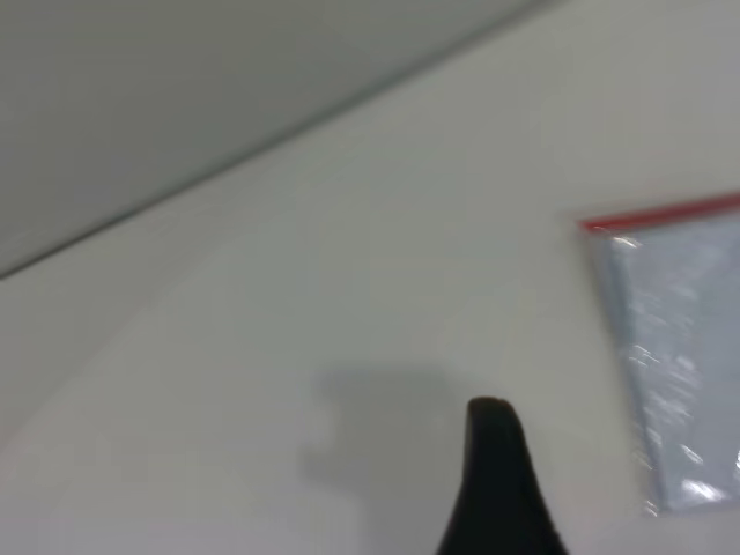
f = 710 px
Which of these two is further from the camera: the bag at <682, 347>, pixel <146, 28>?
The bag at <682, 347>
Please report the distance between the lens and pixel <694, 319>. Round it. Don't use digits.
Fifty-eight centimetres
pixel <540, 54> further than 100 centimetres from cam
No
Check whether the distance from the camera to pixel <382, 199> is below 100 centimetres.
Yes
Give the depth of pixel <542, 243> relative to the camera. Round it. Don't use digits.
Sixty centimetres
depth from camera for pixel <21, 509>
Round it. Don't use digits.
Sixty centimetres
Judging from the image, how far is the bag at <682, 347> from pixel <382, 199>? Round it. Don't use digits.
Twenty-eight centimetres
